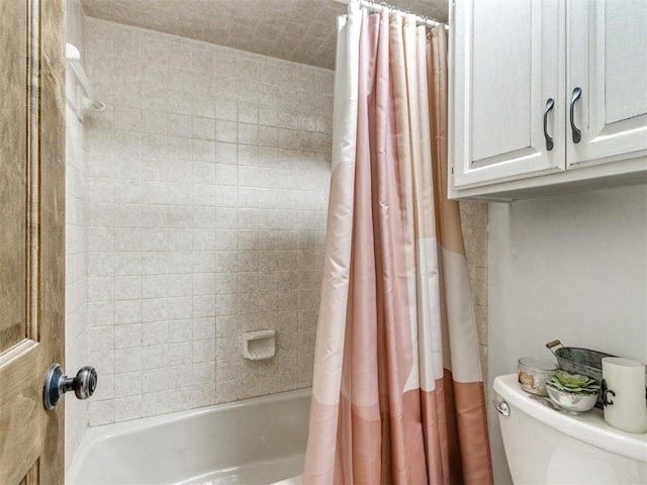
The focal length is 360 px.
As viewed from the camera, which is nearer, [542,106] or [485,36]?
[542,106]

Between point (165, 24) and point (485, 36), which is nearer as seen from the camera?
point (485, 36)

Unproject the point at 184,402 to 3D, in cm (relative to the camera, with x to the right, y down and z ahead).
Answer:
(-64, 74, 166)

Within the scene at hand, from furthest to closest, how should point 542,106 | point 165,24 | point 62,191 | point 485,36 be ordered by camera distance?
point 165,24 > point 485,36 > point 542,106 > point 62,191

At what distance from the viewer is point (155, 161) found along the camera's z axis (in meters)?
1.61

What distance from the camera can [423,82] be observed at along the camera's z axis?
1179 millimetres

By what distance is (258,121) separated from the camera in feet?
5.92

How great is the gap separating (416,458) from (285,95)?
169 centimetres

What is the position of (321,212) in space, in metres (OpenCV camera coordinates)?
(-0.01, -0.16, 1.95)

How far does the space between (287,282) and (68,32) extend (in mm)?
1317

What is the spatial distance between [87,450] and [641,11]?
6.80 feet

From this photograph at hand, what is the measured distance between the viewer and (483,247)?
1.42 meters

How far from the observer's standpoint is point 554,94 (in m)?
0.83

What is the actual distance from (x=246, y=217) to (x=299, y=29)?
88cm

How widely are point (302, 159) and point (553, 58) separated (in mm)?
1247

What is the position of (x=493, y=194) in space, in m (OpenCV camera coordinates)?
(0.50, -0.14, 1.06)

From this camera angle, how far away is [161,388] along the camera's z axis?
5.31ft

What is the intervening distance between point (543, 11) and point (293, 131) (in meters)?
1.23

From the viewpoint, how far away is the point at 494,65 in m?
0.98

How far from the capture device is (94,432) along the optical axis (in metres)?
1.47

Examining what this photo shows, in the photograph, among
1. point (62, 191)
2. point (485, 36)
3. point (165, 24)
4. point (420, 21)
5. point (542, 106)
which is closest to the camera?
point (62, 191)

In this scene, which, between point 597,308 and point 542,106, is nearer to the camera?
point 542,106

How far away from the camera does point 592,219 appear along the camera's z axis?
1.05 meters
